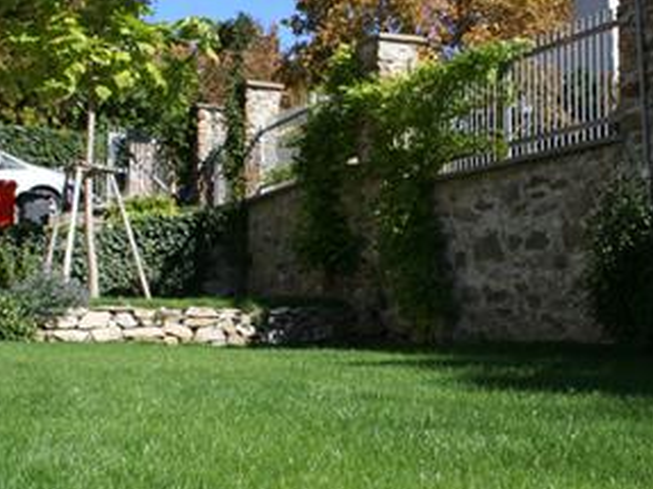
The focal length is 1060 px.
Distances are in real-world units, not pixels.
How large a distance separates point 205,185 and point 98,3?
5.81 meters

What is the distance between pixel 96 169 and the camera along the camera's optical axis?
44.3ft

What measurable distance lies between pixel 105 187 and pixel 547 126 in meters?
11.5

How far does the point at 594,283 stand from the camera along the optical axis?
9.09 metres

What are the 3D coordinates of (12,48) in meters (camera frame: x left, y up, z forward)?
(4.03, 2.51, 13.70)

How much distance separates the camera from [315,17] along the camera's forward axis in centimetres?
2732

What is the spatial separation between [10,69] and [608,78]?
7.95 metres

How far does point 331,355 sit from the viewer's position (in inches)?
380

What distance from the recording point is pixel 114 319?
1280cm

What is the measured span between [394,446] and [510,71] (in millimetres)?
7541

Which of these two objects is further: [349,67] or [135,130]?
[135,130]

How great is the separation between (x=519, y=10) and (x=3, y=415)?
76.6 ft

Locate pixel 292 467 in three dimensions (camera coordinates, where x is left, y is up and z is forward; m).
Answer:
(0.12, -0.78, 3.68)

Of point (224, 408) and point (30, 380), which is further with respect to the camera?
point (30, 380)

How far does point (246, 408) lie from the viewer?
541 cm

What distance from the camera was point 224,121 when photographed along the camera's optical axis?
19.3 metres

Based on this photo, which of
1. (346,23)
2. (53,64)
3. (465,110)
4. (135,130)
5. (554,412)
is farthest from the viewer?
(346,23)

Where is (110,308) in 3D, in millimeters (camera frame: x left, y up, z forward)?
(2621, -775, 12873)

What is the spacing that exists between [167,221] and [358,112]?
4.87 meters

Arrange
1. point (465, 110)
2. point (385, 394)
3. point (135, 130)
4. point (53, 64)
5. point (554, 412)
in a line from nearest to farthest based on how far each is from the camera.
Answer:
point (554, 412), point (385, 394), point (465, 110), point (53, 64), point (135, 130)

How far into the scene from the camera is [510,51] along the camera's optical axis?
35.6 ft

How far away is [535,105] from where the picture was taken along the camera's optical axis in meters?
10.6

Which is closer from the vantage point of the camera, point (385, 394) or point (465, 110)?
point (385, 394)
